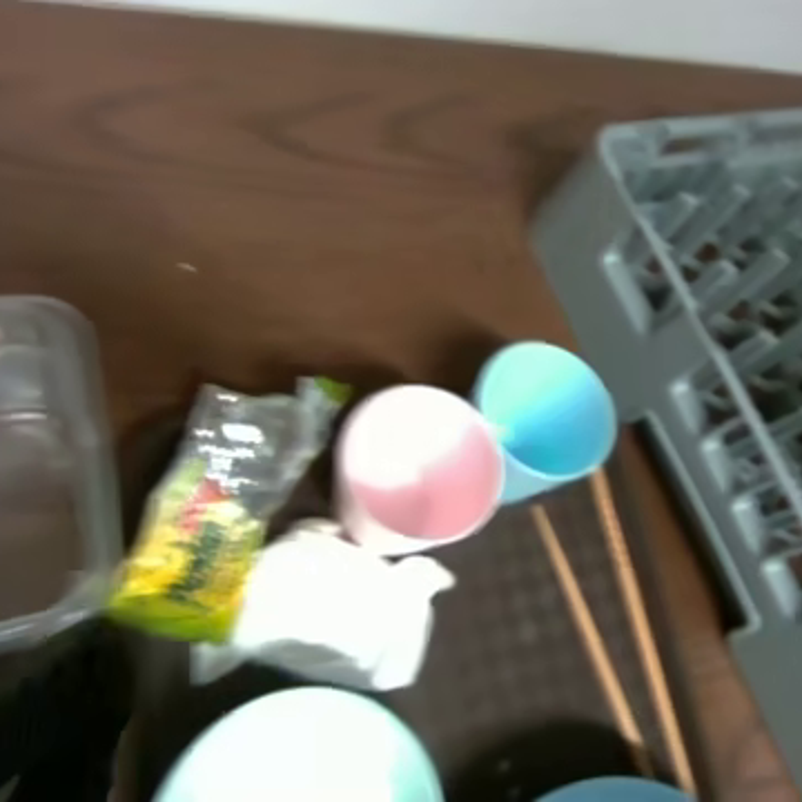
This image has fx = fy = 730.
Is the small pink cup near (417, 446) the wrong answer to 'which is more to the right in this image, the small pink cup near (417, 446) or the small light-blue cup near (542, 393)?'
Format: JSON
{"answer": "yes"}
Splitting the picture with one vertical line so the small light-blue cup near (542, 393) and the small pink cup near (417, 446) land on different sides, which side gets the small pink cup near (417, 446): right or left? Format: JSON
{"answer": "left"}
